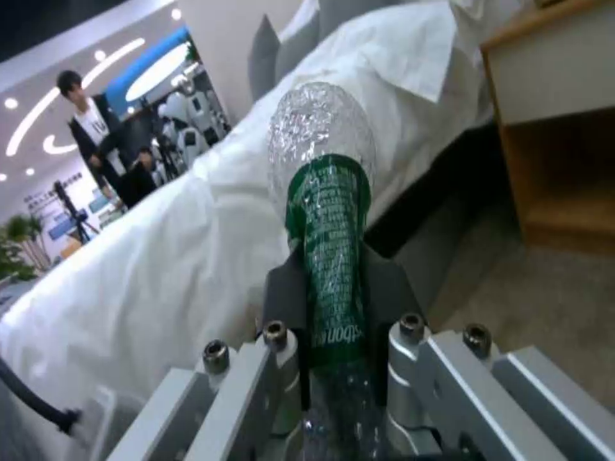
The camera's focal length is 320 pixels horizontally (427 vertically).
Query: What's the distance between the spot at 291,270 and the spot at 327,65, in cm? Tell me briefly.
Result: Best guess: 73.1 cm.
Query: Range to the green label, in cm? Tell me briefly.
Result: I'd estimate 11.8 cm.
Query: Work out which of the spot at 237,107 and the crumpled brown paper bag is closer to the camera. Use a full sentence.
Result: I'd need a view that shows the crumpled brown paper bag, and this one doesn't.
